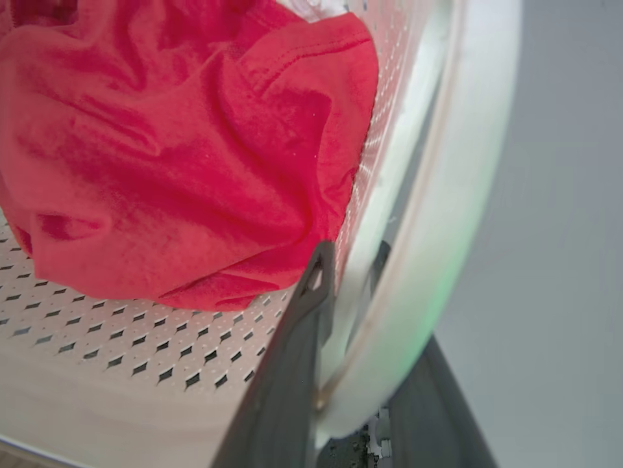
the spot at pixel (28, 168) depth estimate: 16.9 cm
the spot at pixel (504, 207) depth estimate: 34.2 cm
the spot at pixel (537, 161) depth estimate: 34.2 cm
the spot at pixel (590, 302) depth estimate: 31.6 cm
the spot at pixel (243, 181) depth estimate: 17.7 cm
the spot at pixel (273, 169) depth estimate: 18.2 cm
